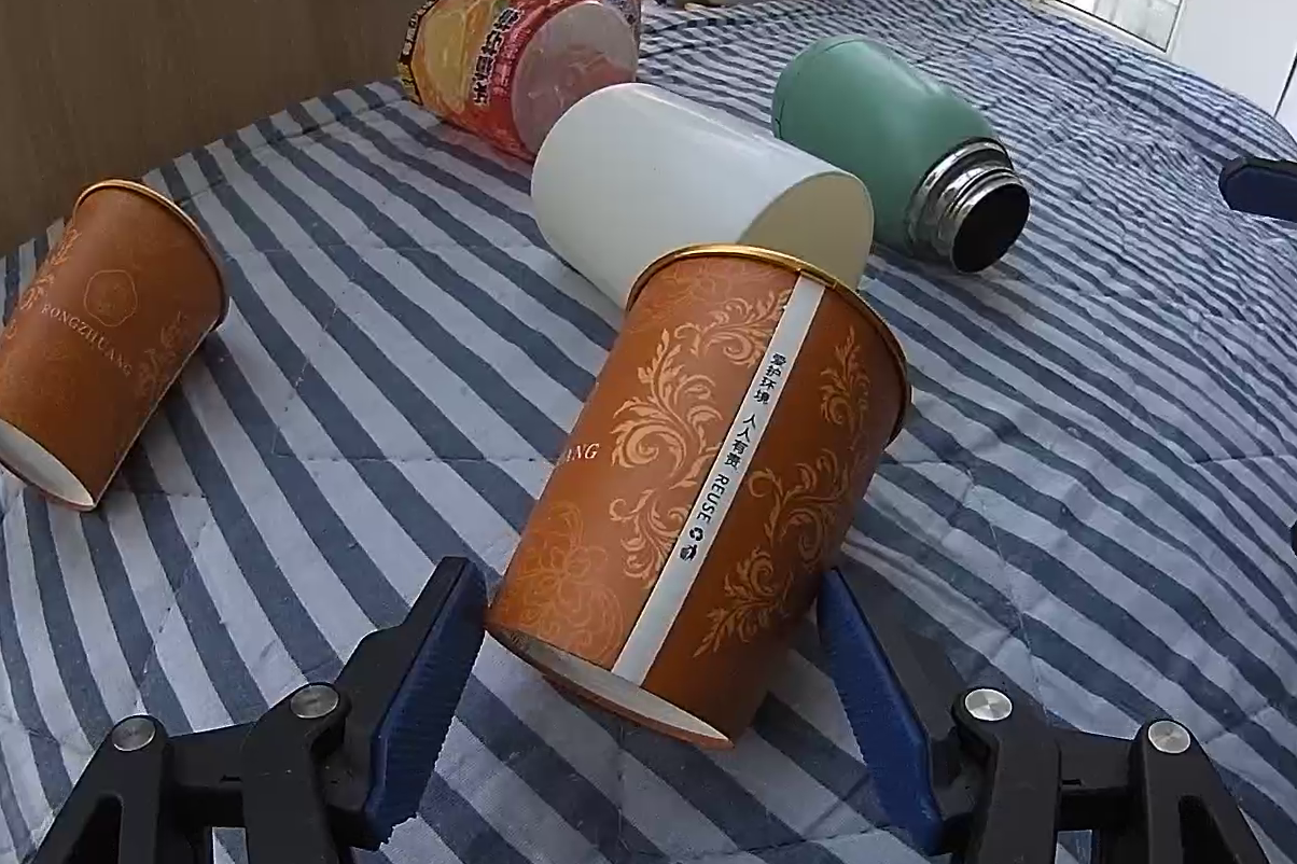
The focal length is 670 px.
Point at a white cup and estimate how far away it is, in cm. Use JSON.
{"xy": [639, 171], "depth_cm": 17.5}
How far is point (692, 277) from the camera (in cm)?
12.6
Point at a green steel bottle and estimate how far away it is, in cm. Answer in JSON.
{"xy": [950, 200], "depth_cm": 22.1}
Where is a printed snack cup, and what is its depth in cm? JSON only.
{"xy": [693, 512], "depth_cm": 10.3}
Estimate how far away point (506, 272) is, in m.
0.232
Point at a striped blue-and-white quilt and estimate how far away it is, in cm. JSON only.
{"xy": [1135, 400], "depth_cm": 20.8}
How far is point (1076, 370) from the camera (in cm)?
21.9
